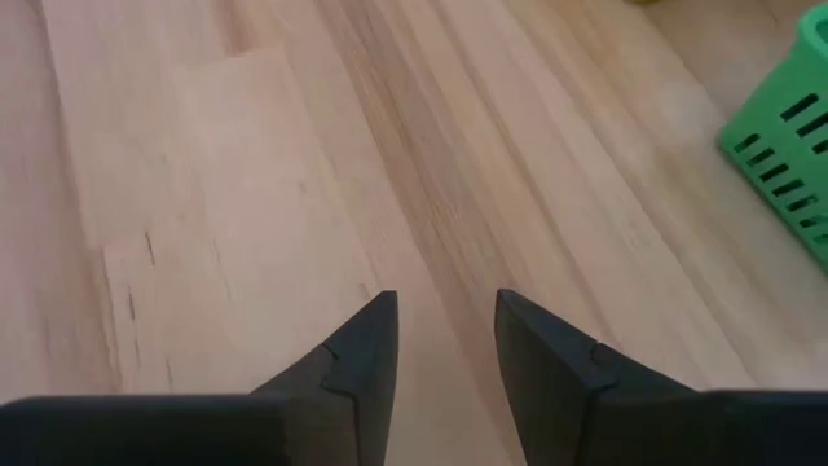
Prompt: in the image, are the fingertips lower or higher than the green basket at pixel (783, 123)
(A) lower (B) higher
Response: A

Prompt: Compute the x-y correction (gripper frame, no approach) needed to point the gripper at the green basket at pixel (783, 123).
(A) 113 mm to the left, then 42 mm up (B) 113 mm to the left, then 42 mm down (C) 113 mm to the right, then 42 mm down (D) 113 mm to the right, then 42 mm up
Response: D

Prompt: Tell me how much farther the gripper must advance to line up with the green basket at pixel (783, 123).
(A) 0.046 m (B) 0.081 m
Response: A

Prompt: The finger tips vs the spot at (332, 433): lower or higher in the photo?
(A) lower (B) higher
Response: B

